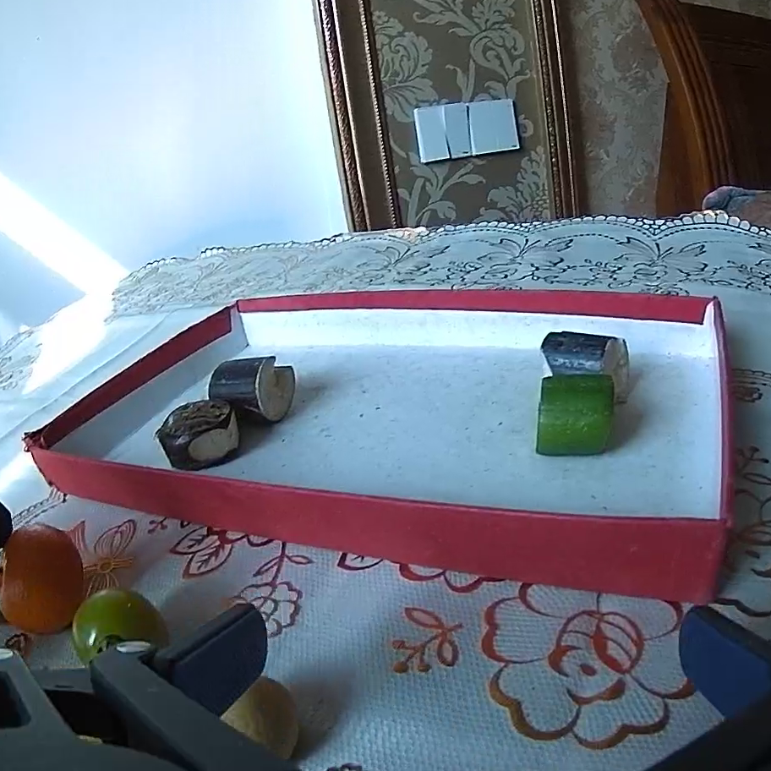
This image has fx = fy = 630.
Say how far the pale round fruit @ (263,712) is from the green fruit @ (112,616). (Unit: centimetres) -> The distance is about 6 centimetres.
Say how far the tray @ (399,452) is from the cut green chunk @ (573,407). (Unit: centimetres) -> The distance is about 8 centimetres.
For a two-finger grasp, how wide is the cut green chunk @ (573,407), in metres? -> About 0.03 metres across.
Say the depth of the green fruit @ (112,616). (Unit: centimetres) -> Somewhere near 17 centimetres.
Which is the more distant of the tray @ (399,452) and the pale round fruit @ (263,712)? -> The tray is the farther one.
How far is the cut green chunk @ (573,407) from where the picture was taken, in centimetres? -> 24 centimetres.
